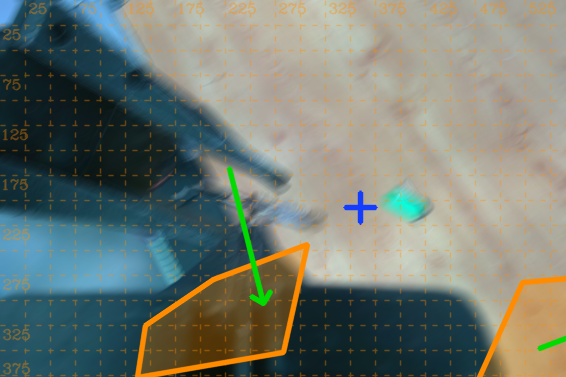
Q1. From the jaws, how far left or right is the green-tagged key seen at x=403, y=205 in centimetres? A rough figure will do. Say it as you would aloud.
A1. Right by twenty-one centimetres

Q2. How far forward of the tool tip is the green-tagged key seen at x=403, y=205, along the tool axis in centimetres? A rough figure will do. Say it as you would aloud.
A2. Eighteen centimetres

